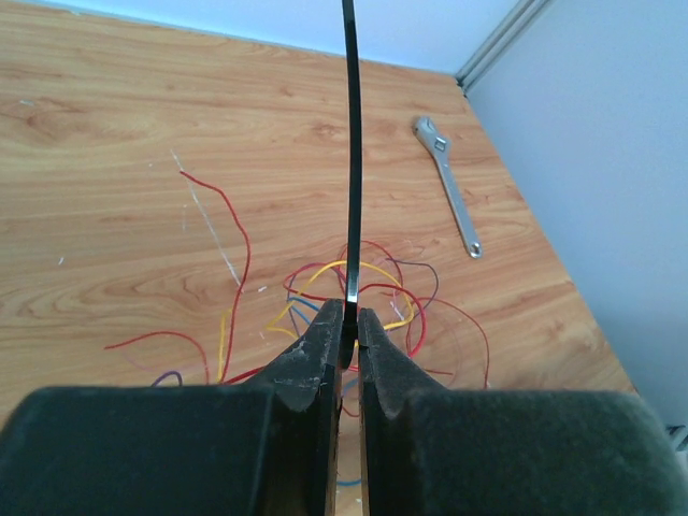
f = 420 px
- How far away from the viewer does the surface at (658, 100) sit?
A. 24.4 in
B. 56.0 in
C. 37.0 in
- A
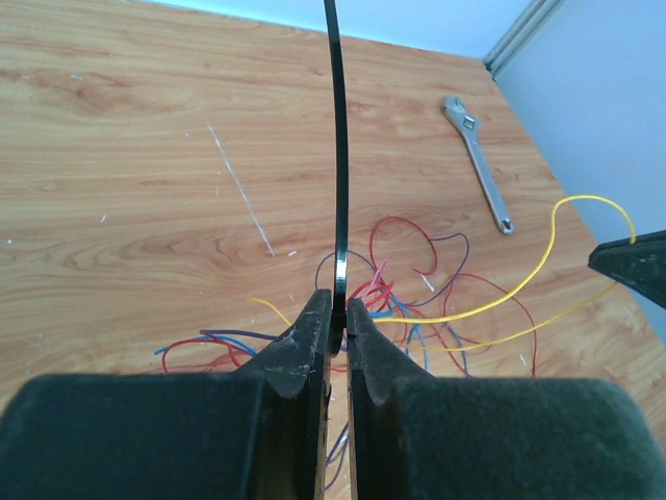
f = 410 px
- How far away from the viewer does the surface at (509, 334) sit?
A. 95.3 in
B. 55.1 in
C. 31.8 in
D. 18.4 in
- D
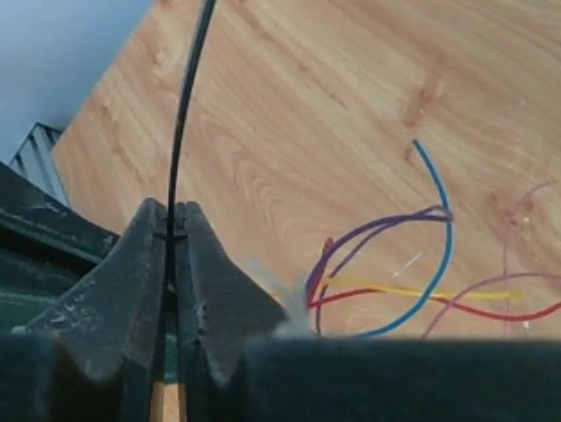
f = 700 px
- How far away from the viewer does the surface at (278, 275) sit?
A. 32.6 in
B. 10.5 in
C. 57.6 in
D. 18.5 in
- D
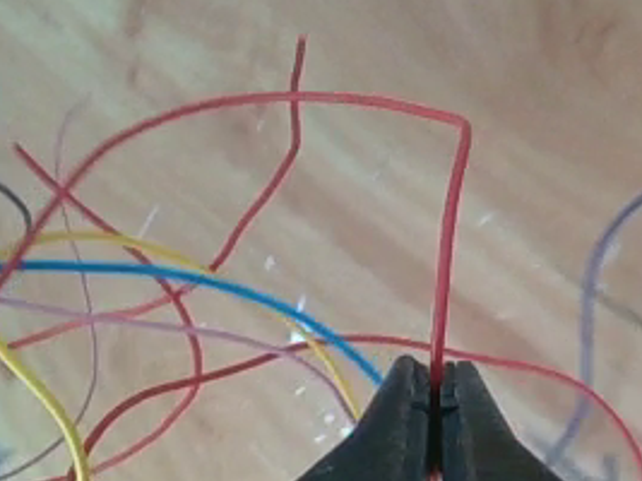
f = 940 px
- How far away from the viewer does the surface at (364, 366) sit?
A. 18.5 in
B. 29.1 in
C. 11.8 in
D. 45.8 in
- C
